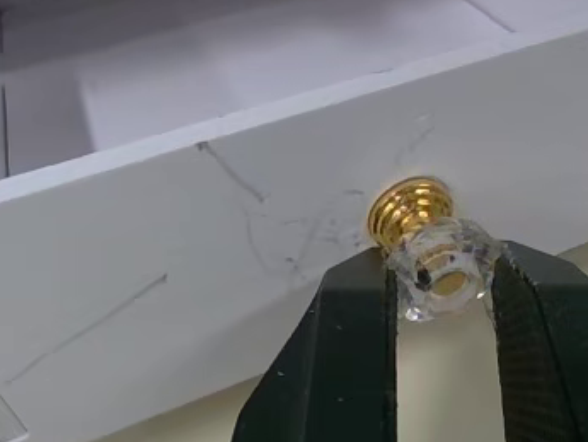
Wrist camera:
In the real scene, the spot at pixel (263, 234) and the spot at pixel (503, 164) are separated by 4 centimetres, point to point.
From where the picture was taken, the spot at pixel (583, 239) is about 12 centimetres away.
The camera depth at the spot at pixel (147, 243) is 9 centimetres.
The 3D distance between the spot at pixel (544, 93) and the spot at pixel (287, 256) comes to 5 centimetres.
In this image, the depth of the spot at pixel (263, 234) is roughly 10 centimetres.
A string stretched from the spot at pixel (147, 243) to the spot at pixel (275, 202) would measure 2 centimetres.
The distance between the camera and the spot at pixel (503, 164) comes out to 10 centimetres.
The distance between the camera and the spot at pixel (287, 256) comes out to 10 centimetres.
